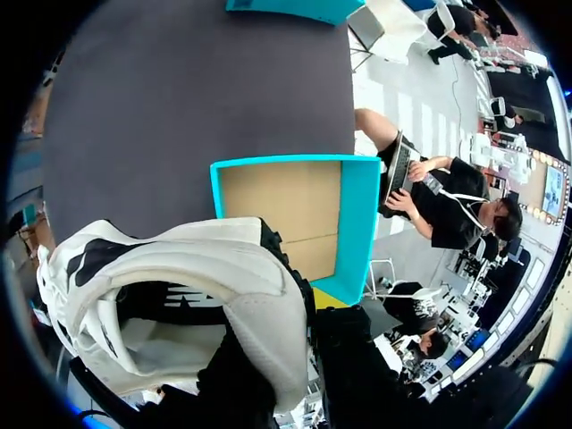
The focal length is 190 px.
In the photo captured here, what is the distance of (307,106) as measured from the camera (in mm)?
375

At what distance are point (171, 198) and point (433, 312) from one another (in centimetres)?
174.2

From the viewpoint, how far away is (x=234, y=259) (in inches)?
3.03

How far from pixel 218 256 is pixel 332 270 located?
524 mm

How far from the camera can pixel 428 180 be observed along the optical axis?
0.828 m

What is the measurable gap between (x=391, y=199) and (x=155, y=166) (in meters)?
0.910

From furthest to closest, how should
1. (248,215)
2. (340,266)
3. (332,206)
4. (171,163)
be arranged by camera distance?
1. (340,266)
2. (332,206)
3. (248,215)
4. (171,163)

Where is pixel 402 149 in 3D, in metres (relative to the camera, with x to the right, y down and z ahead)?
(0.498, -0.339, 0.763)

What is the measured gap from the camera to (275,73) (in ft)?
1.053

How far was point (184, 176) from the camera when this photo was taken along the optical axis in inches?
13.08

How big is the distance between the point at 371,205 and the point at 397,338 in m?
1.822

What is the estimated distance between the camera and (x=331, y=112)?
0.398 m

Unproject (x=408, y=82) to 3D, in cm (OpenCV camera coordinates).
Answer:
(112.6, -141.0, 129.5)

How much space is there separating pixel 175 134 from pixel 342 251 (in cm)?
50.5

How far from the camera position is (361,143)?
4.422 feet

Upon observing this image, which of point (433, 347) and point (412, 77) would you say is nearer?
point (433, 347)

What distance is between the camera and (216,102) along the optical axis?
0.996 feet

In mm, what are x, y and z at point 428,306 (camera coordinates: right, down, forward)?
(1042, 694, 1135)

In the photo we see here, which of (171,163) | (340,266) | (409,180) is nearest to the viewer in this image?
(171,163)

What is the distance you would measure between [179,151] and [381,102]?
1.613m

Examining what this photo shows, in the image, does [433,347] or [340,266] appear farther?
[433,347]

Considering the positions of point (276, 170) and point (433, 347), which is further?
point (433, 347)

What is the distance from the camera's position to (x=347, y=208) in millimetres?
460
